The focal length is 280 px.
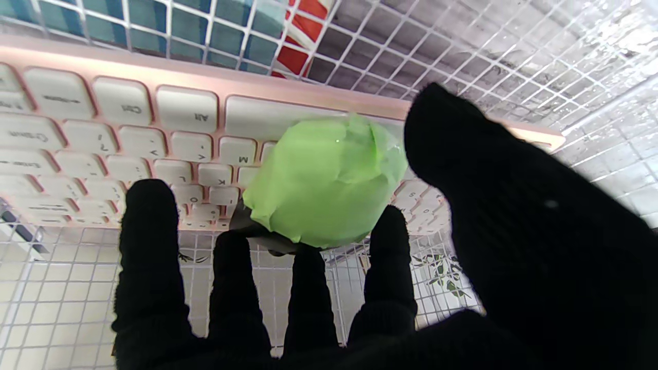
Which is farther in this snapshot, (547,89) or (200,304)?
(200,304)

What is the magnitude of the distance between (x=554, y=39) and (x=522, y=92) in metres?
0.03

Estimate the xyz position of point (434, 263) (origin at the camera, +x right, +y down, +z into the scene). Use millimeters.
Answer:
(218, 140, 524)

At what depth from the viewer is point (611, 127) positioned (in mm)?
211

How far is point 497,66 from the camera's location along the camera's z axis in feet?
0.50

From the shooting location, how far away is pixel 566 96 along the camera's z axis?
0.18 m

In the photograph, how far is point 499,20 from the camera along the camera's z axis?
0.13m

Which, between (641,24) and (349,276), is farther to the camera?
(349,276)

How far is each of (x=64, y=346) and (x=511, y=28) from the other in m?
0.47

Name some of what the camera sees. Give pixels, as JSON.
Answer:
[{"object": "mouse", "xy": [324, 180]}, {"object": "pink keyboard", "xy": [154, 134]}]

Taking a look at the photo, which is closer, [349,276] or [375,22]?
[375,22]

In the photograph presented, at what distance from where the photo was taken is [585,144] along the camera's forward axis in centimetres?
22.6

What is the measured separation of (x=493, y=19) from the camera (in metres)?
0.13

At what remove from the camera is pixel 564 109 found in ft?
0.62

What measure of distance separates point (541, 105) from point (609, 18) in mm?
56

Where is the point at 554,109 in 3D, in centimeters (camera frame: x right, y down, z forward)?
(15.9, -5.3, 18.6)

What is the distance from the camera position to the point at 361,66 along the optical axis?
0.14 meters

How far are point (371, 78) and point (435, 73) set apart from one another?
3.5 centimetres
